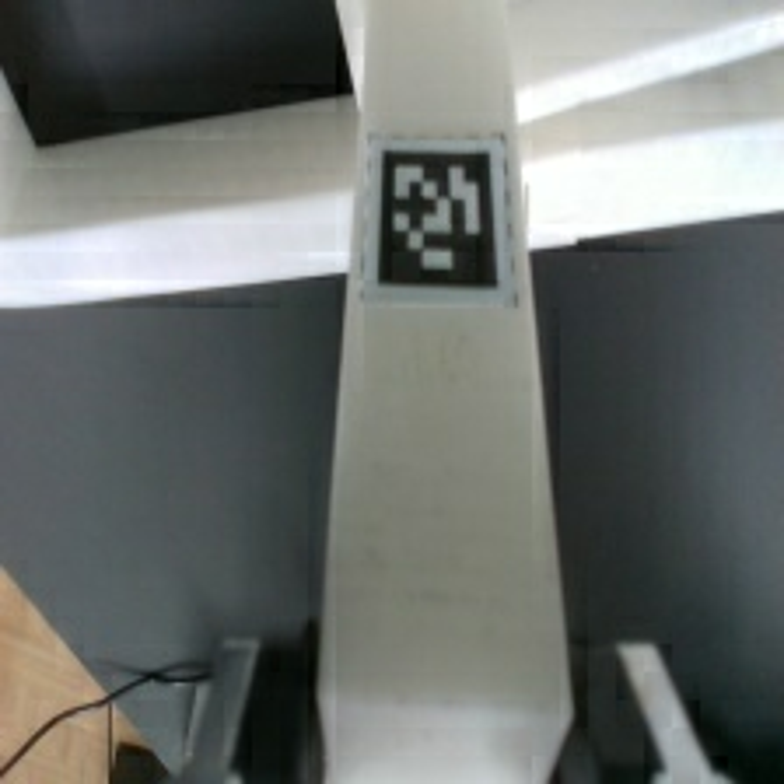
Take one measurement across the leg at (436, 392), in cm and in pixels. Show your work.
Real size ~ 2.9 cm
Opposite edges: (341, 392), (540, 392)
Apparent size = 540 - 341 = 199 px
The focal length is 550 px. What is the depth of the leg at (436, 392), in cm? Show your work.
Distance = focal length * real size / apparent size = 550 * 2.9 / 199 = 8.0 cm
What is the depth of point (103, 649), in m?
0.449
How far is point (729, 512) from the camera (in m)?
0.302
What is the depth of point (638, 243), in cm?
22.3
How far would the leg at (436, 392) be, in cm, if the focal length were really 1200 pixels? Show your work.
Distance = focal length * real size / apparent size = 1200 * 2.9 / 199 = 17.5 cm
